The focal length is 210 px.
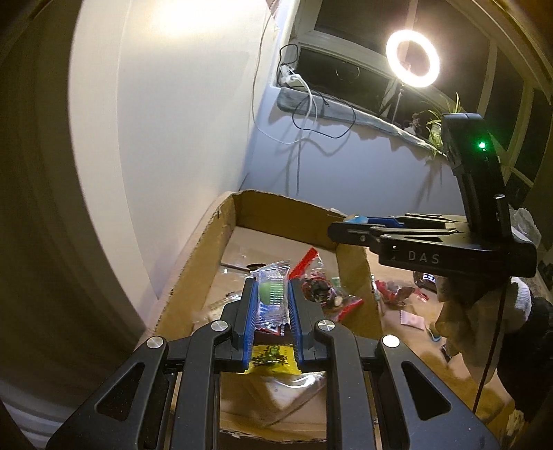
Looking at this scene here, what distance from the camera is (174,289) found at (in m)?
0.144

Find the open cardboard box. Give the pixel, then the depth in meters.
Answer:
[204, 249], 0.201 meters

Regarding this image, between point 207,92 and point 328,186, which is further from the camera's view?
point 328,186

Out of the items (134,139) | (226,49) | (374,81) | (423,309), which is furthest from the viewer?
(374,81)

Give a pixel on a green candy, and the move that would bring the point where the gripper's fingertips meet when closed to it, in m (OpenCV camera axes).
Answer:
[270, 293], offset (-0.001, 0.002, -0.009)

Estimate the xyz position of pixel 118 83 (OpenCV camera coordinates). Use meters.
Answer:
(-0.086, -0.082, 0.074)

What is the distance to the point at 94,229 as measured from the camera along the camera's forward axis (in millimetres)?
87

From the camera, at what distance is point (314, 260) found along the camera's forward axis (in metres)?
0.237

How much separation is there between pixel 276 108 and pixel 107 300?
0.679 metres

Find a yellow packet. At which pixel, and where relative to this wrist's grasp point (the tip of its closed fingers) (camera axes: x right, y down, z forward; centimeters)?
(273, 360), offset (0.1, 5.6, -0.1)

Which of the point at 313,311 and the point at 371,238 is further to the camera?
the point at 371,238

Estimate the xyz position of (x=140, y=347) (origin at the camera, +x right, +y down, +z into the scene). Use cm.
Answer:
(-5.2, 4.6, 6.3)

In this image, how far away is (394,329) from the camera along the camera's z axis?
0.222m

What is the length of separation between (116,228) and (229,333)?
9.8 centimetres

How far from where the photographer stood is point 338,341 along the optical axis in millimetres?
69

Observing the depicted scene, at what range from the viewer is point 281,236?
0.309 m

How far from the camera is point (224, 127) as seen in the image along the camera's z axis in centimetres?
32.0

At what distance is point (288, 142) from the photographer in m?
0.685

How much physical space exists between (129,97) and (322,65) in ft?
4.803

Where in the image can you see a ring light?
(413,58)

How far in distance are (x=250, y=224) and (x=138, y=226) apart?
17.3 cm
